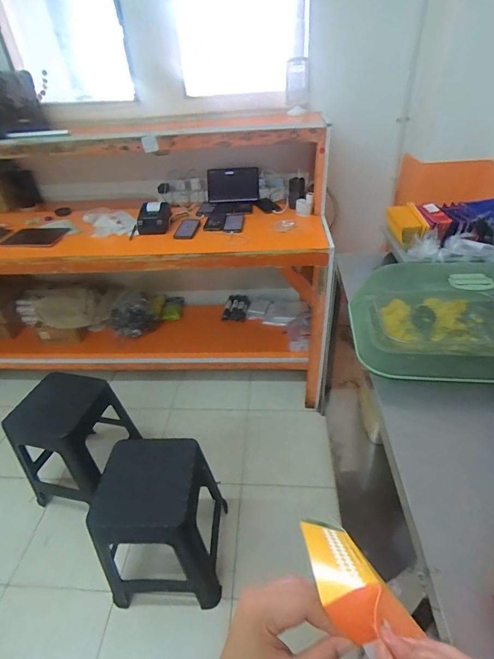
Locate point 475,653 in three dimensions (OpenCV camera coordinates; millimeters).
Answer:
(270, 382, 419)

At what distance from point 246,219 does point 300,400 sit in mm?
917

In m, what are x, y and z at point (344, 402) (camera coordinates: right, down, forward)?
(0.439, 0.329, 1.590)

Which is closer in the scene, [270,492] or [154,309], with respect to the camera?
[270,492]

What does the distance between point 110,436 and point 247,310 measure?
3.212 ft

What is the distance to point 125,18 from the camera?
1.378 m

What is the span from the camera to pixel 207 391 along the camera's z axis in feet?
6.201

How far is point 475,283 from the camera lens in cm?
77.1

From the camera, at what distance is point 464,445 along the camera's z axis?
671mm

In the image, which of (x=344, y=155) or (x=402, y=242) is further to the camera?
(x=344, y=155)

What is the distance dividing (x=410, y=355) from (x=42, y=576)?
4.800ft

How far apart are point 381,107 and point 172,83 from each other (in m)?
0.962

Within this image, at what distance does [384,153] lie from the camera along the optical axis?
1664 mm

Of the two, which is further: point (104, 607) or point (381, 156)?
point (381, 156)

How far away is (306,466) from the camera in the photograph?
1.430m

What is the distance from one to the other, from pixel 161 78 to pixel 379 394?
1691 millimetres

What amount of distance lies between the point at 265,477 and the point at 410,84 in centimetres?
175.7

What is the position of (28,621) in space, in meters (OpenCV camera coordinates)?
(-0.721, 0.960, 1.168)

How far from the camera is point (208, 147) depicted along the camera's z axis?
1.545m

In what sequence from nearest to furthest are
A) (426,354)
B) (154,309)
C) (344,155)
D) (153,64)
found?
(426,354)
(153,64)
(344,155)
(154,309)

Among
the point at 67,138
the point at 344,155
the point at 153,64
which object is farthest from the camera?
the point at 344,155

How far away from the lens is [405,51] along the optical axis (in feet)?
4.791

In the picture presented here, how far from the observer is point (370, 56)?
1.518 meters
